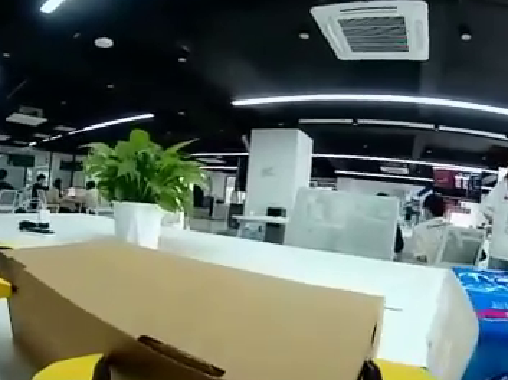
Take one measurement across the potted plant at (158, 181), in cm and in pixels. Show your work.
True span ≈ 27.7 cm
Endpoints: (110, 200), (198, 166)
Span in pixels = √((198 - 110)² + (200 - 166)²) = 94 px
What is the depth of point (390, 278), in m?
0.701
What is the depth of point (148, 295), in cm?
16.1
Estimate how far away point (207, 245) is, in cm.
101.4
